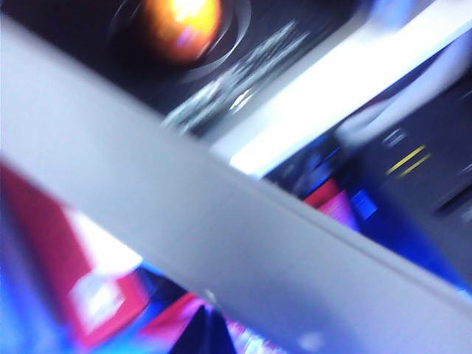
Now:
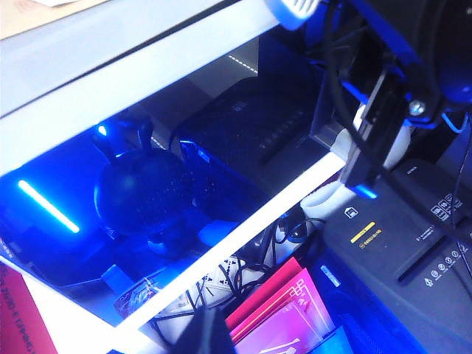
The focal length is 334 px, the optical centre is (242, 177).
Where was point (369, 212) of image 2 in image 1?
[415, 138]
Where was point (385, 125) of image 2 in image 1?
moved
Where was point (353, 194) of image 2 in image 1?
[399, 118]
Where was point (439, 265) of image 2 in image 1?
out of view
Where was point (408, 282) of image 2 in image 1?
[451, 211]
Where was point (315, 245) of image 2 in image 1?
[350, 174]
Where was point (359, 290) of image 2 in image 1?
[396, 218]
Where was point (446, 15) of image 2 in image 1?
out of view
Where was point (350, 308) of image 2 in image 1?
[383, 236]
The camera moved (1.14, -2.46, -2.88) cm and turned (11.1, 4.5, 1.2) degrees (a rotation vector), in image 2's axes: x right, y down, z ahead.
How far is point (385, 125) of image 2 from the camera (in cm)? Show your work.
Match in image 1: it moved, so can't triangulate
Depth by eye ≈ 18.5 cm
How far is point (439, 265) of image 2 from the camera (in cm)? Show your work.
Match in image 1: out of view, so can't triangulate
Depth by eye ≈ 58.2 cm
